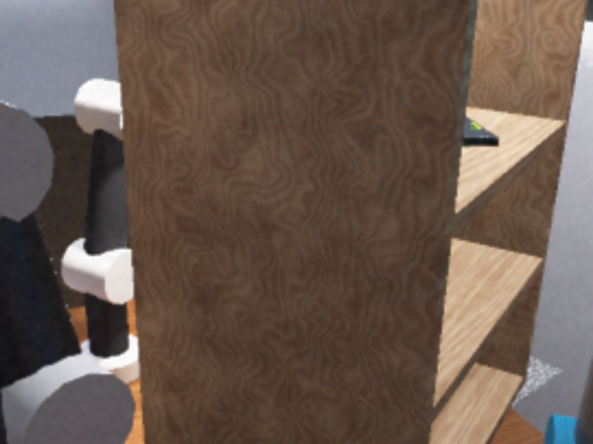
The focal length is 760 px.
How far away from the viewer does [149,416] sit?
78.3 cm

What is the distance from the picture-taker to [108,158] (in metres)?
0.920

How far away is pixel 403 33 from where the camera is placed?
1.713 feet

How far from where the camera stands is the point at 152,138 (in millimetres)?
668

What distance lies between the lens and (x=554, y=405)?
1.406m

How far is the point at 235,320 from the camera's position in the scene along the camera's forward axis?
0.682 metres
